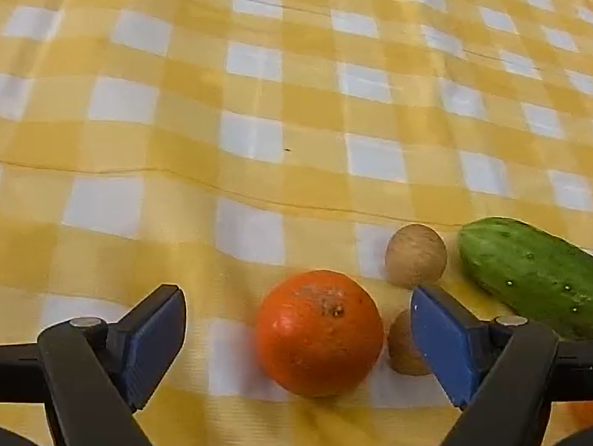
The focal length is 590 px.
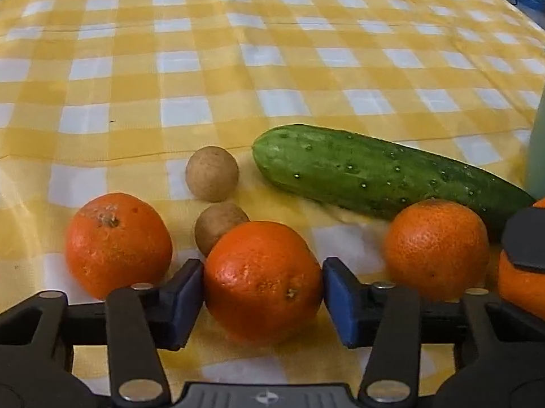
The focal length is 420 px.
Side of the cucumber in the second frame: right.
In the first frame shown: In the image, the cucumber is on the right.
